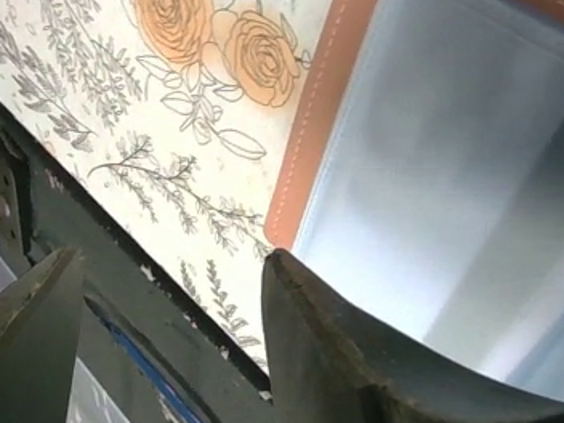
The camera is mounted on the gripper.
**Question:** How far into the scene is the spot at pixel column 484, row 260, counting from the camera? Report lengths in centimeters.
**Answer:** 15.1

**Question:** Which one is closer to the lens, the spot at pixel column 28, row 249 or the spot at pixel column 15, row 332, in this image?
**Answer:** spot at pixel column 15, row 332

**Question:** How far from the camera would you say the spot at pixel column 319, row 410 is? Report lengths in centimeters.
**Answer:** 9.4

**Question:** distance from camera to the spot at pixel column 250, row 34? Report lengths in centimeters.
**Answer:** 18.8

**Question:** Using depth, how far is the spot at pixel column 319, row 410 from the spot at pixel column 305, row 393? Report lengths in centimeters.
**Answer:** 1.0

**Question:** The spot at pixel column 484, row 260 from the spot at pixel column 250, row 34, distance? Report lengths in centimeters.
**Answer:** 8.5

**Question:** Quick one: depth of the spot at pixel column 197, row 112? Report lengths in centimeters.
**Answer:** 22.1

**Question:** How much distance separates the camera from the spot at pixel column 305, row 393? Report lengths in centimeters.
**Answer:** 10.4

